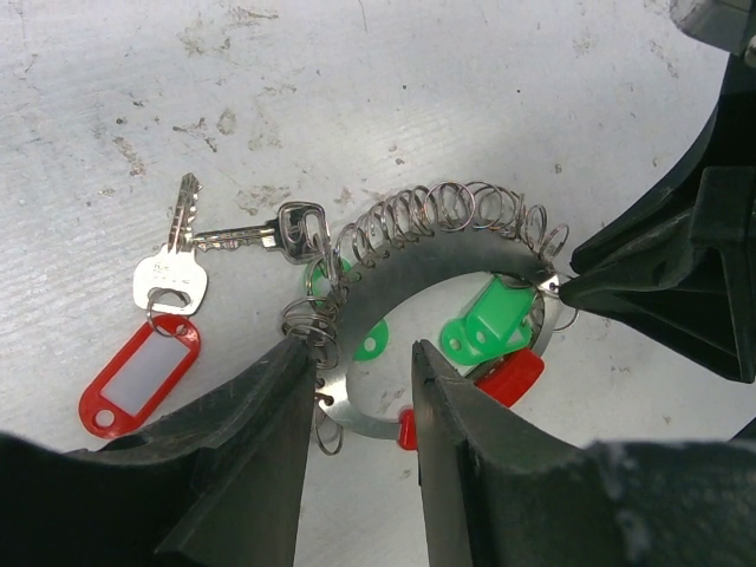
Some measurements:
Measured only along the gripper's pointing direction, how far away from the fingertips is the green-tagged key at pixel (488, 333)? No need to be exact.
52 millimetres.
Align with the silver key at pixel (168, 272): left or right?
Left.
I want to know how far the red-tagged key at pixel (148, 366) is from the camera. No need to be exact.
182 millimetres.
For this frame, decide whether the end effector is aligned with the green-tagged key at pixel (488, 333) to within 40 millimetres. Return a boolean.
False
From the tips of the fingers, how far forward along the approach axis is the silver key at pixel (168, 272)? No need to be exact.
42 millimetres.
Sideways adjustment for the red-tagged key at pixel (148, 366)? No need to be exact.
Left by 77 millimetres.
